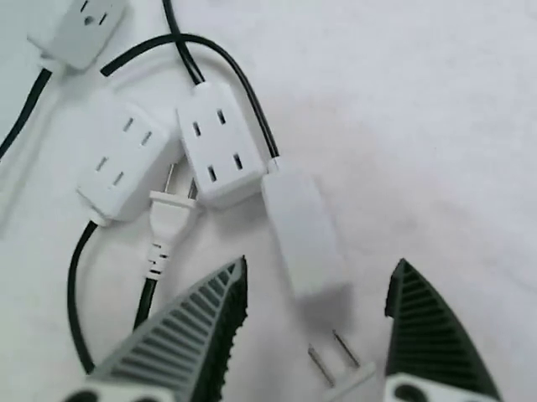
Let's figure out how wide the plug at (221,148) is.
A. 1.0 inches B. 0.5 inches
A.
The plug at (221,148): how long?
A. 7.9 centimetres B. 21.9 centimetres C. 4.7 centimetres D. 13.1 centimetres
C.
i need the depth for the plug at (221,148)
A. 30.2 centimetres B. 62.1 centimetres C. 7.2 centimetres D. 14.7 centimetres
D.
